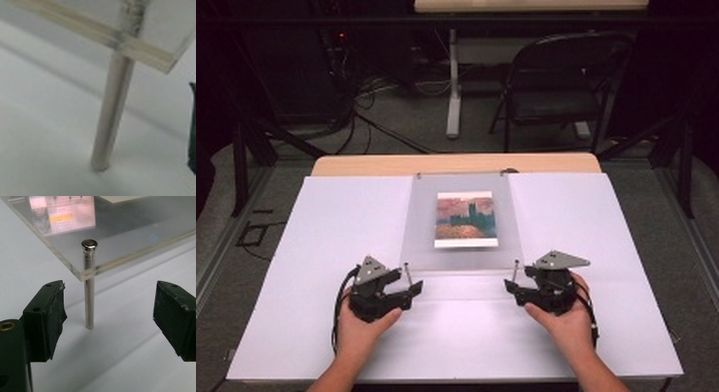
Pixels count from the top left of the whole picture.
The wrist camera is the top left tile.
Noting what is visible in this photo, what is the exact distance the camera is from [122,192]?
13.8cm

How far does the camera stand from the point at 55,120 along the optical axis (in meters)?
0.152

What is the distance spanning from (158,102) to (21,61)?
0.054m

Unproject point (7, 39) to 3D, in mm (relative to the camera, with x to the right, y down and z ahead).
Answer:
(-37, -23, 173)

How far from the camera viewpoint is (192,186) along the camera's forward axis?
13.9cm

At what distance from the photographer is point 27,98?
6.19 inches

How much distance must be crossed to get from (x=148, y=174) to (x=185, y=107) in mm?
28

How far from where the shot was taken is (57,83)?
0.160 meters

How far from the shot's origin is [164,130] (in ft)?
0.490

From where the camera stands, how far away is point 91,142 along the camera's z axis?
0.147m

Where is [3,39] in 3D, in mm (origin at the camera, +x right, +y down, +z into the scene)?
(-38, -24, 173)

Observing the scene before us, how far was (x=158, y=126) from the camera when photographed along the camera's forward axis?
0.150 meters
